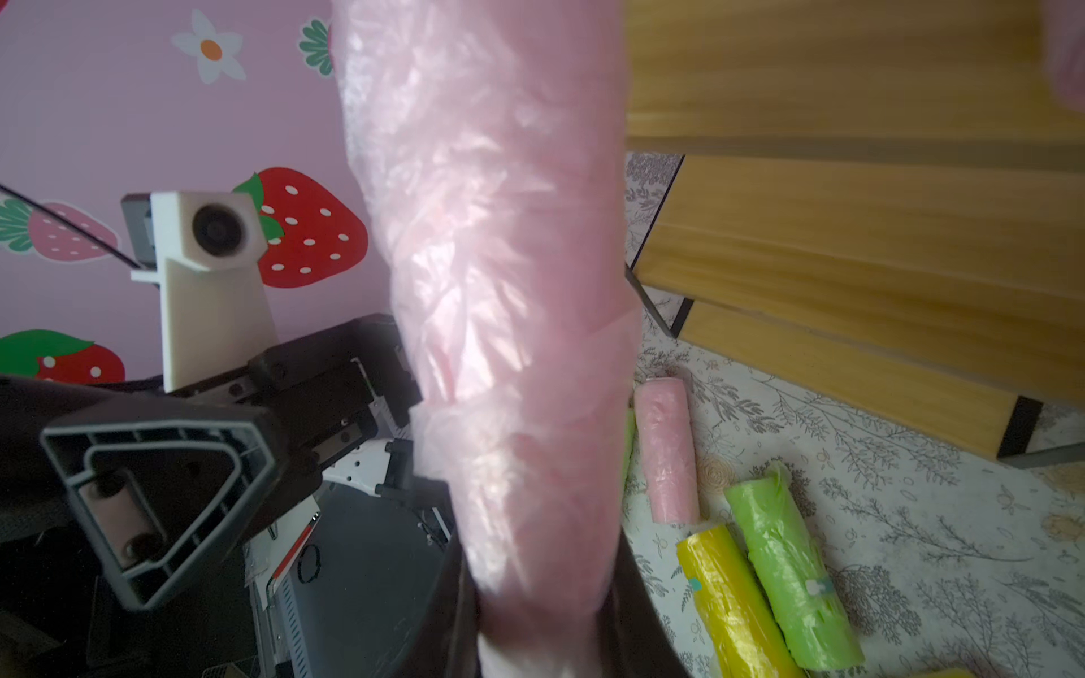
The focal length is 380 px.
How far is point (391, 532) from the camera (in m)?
0.634
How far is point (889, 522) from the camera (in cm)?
33.8
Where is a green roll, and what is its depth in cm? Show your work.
Pixel: (808, 611)
Edge pixels: (762, 585), (822, 561)
Span in pixels = sqrt((822 - 762)^2 + (585 - 561)^2) = 65 px
Actual span ≈ 5.2 cm
Depth = focal length * actual span / span in pixels = 380 * 5.2 / 65 = 30.4 cm
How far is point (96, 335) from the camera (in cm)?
48.4
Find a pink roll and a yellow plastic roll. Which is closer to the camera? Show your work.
Pink roll: pixel (668, 462), depth ≈ 40.3 cm
Yellow plastic roll: pixel (732, 608), depth ≈ 33.9 cm
Compare the depths: 33.9 < 40.3
Closer: yellow plastic roll
